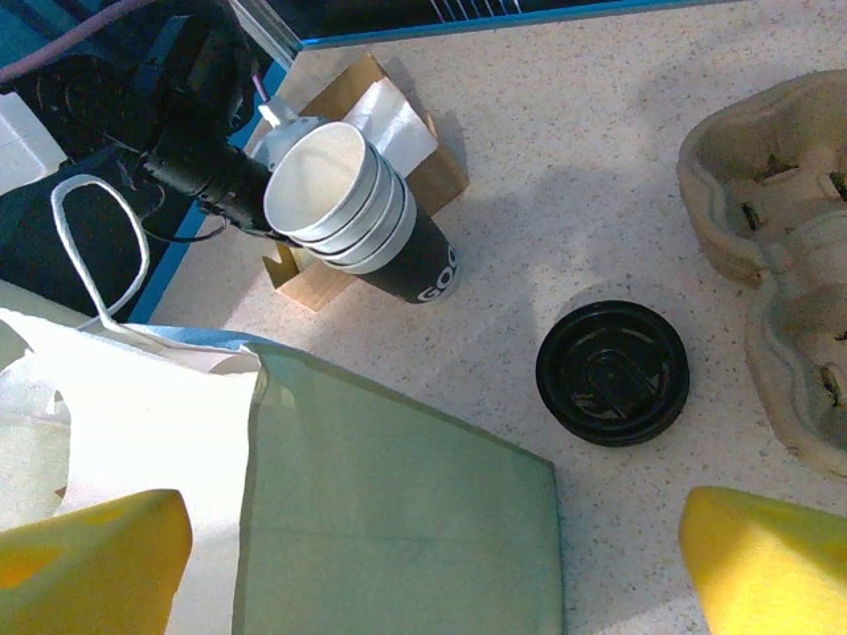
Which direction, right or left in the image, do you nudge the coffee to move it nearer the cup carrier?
Right
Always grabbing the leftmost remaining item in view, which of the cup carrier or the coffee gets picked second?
The cup carrier
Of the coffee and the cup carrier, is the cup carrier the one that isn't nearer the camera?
No
